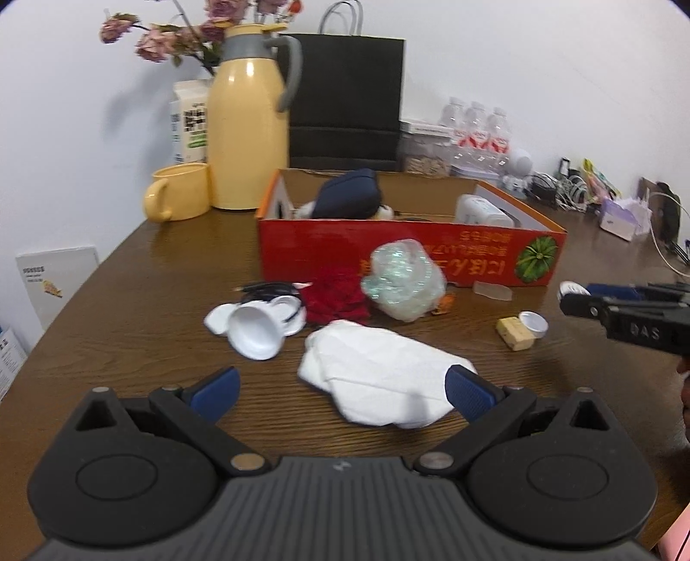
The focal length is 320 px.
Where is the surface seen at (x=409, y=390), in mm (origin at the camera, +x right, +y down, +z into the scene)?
(40, 62, 186)

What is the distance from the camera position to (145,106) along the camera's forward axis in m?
0.578

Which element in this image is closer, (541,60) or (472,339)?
(472,339)

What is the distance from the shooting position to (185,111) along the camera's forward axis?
461 millimetres

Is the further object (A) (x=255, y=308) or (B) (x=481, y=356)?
(B) (x=481, y=356)

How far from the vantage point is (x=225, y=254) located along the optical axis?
14.17 inches

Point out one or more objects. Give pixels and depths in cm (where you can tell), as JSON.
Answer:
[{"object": "white container", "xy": [479, 209], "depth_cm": 35.0}, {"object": "dark blue pouch", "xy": [349, 194], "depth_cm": 29.1}, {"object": "cork-like block", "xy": [515, 333], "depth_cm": 23.8}, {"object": "tipped white cup", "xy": [255, 335], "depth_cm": 21.7}, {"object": "crumpled clear plastic bag", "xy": [403, 281]}, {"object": "yellow jug", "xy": [248, 125], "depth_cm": 42.9}]

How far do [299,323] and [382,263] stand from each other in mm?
78

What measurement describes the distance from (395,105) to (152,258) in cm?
51.6

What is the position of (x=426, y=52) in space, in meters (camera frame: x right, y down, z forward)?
(0.197, -0.560, 0.597)

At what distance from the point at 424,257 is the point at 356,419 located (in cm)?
13.5

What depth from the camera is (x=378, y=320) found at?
26.4cm

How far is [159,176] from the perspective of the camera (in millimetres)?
416

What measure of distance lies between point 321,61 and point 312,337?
0.556 m

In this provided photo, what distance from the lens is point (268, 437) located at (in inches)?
6.61

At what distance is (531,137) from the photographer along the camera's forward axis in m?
0.724

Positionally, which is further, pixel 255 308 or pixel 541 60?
pixel 541 60

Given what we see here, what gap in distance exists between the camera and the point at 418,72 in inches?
24.64
